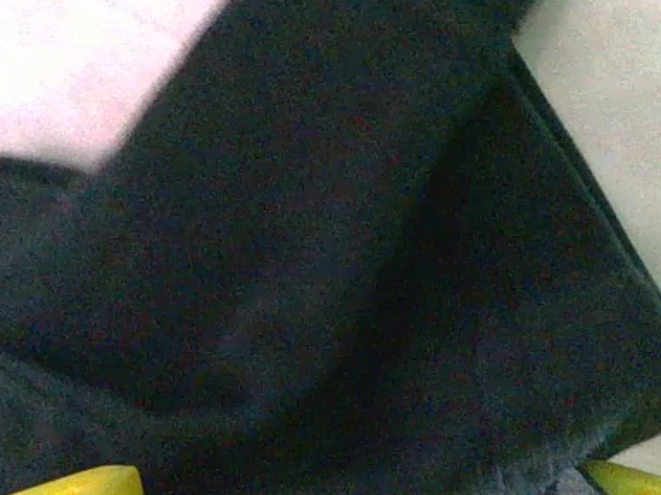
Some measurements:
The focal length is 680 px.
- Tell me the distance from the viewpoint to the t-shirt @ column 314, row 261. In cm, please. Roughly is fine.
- About 11 cm.
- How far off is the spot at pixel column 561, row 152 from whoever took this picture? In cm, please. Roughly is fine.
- 10 cm.
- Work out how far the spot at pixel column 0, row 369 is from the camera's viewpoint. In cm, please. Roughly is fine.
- Approximately 12 cm.
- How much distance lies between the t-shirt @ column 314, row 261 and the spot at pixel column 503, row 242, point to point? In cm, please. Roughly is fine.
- Best guess: 3 cm.
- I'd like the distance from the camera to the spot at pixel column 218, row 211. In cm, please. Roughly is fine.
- Around 11 cm.
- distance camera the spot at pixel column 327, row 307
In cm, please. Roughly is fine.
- Close to 11 cm.
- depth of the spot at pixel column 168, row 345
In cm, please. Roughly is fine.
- That's 11 cm.
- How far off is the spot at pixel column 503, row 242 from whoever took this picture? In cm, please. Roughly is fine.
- Roughly 10 cm.
